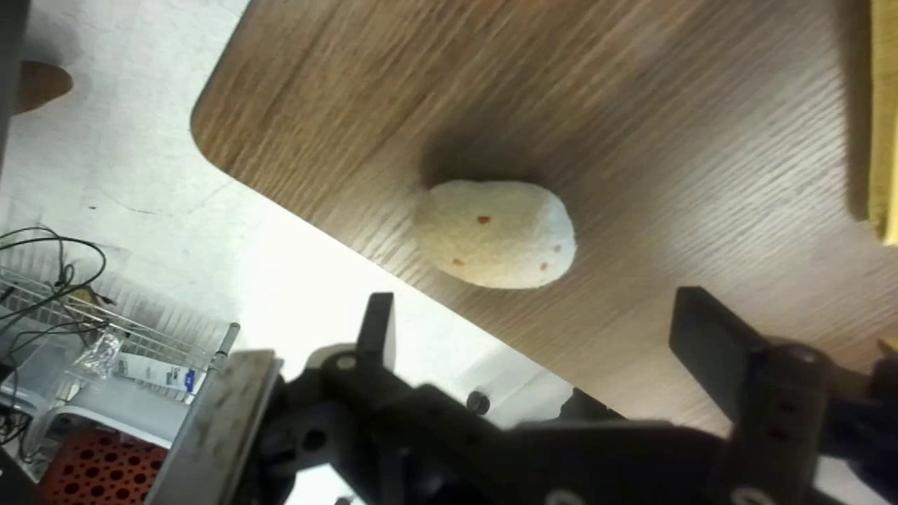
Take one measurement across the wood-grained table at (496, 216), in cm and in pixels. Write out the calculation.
Actual size ≈ 21.9 cm
Opposite edges: (297, 216), (864, 216)
Apparent size = 864 - 297 = 567 px
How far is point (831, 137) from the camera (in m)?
0.18
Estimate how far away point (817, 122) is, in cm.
17.5
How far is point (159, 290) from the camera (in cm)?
121.9
